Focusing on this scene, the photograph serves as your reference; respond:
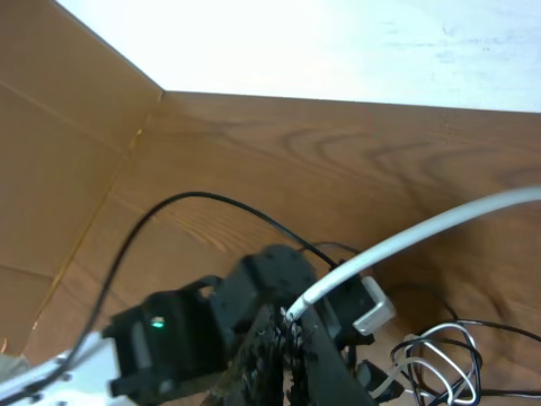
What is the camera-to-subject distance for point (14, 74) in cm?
81.7

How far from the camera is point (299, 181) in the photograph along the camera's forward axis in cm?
68.0

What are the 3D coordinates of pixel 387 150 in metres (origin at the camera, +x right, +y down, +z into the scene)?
(0.195, -0.087, 0.604)

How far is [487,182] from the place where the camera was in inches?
19.70

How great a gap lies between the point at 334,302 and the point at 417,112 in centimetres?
38.7

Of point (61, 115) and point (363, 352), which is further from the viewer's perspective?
point (61, 115)

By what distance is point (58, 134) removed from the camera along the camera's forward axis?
2.989 ft

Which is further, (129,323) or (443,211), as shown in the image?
(443,211)

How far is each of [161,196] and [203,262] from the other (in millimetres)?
241

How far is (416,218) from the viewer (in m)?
0.536

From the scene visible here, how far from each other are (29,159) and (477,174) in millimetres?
947

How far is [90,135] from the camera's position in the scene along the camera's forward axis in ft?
3.178

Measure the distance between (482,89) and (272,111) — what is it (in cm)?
41.6

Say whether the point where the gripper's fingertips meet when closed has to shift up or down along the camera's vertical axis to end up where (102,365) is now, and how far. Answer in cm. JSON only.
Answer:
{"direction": "down", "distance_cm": 9.2}

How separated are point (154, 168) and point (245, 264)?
0.722 metres

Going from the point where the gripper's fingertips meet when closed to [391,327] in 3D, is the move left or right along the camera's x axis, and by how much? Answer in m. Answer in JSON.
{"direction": "right", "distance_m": 0.164}

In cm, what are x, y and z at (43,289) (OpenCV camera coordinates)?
(-60.2, 22.9, 97.9)

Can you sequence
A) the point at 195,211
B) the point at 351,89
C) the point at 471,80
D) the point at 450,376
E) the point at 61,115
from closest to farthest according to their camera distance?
the point at 450,376, the point at 471,80, the point at 351,89, the point at 195,211, the point at 61,115

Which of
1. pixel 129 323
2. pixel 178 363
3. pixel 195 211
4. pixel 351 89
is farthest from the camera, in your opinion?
pixel 195 211

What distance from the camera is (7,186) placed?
2.832 feet

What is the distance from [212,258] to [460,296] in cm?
44.3

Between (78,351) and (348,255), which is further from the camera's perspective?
(348,255)

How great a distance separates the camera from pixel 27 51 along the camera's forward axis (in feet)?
2.701

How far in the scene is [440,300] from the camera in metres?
0.476

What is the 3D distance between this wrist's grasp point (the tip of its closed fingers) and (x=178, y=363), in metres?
0.218

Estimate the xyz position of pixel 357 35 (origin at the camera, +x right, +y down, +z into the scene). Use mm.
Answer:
(124, -237, 512)

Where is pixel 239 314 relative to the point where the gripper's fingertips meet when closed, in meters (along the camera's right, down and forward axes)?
(-0.027, 0.055, 0.200)
